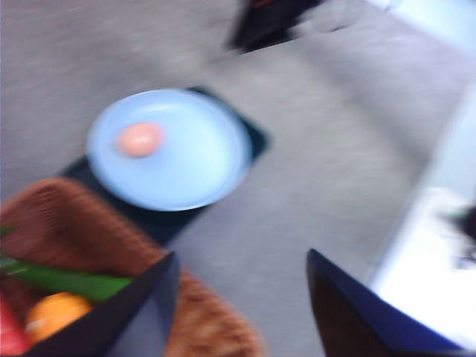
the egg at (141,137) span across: 6.4 centimeters
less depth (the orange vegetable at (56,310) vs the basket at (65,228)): the orange vegetable
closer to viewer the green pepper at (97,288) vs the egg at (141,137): the green pepper
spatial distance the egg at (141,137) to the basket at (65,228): 15.3 centimeters
